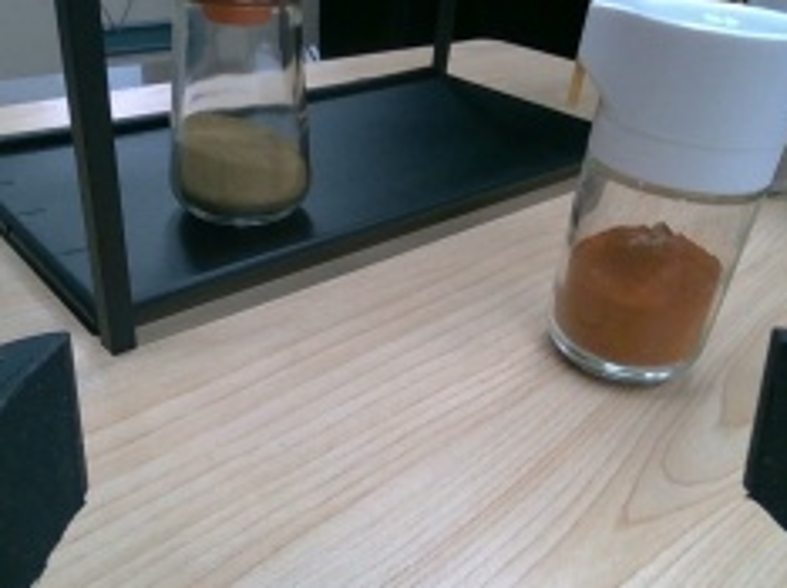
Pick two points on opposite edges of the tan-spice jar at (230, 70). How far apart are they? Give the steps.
True span ≈ 5.8 cm
Opposite edges: (176, 70), (304, 70)
Span in the image = 304 - 176 = 128 px
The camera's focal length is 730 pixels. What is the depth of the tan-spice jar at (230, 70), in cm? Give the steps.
Depth = focal length * true span / span in the image = 730 * 5.8 / 128 = 33.1 cm
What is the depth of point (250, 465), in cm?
24.3
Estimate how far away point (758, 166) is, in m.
0.237
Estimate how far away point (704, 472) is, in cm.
25.4
